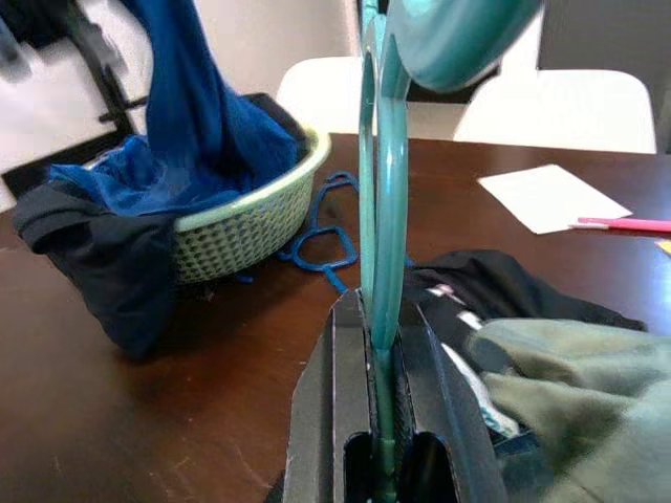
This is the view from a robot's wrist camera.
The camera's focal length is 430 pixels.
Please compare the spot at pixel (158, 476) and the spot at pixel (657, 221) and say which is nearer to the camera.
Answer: Of the spot at pixel (657, 221) and the spot at pixel (158, 476), the one nearer the lens is the spot at pixel (158, 476).
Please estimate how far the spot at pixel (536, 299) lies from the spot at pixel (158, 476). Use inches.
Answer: The actual distance between the spot at pixel (536, 299) and the spot at pixel (158, 476) is close to 10.8 inches.
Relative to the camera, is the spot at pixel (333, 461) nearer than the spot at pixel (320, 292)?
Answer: Yep
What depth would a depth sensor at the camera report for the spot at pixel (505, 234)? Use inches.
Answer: By my estimate, the spot at pixel (505, 234) is 16.5 inches from the camera.
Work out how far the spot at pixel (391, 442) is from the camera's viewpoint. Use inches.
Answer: The range from the camera to the spot at pixel (391, 442) is 3.0 inches.
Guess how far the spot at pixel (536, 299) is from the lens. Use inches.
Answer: In this image, the depth of the spot at pixel (536, 299) is roughly 11.9 inches.
